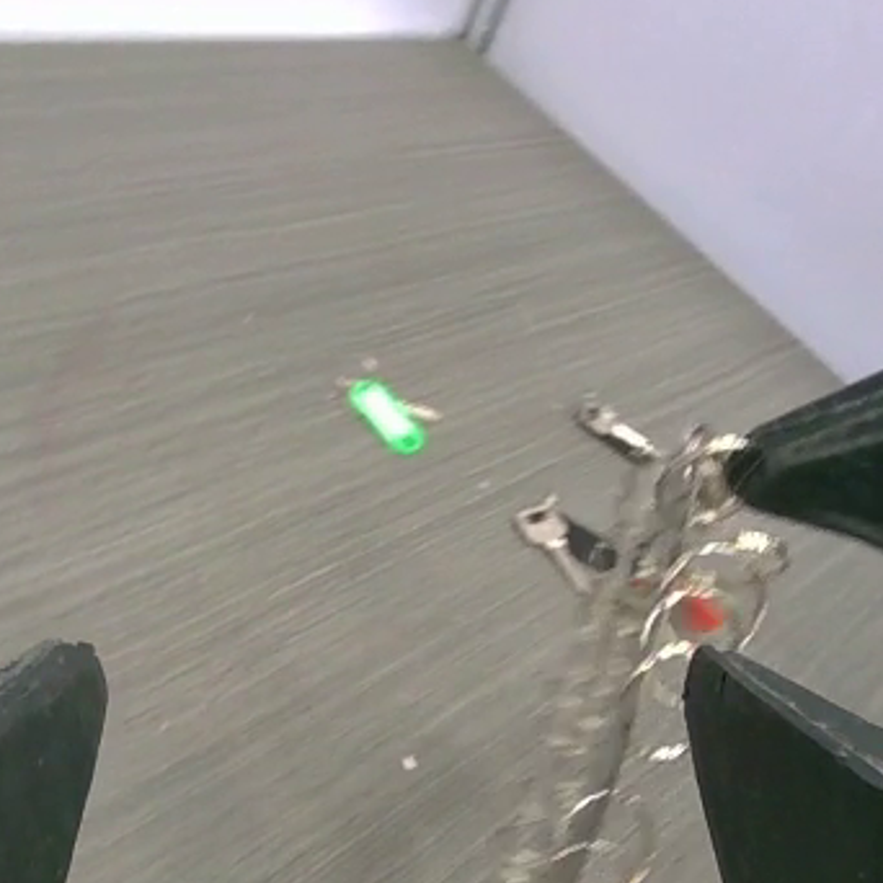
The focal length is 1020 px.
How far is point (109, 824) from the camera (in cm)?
33.8
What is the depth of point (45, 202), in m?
0.528
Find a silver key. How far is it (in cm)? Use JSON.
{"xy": [543, 525], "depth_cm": 50.9}
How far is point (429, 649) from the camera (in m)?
0.436
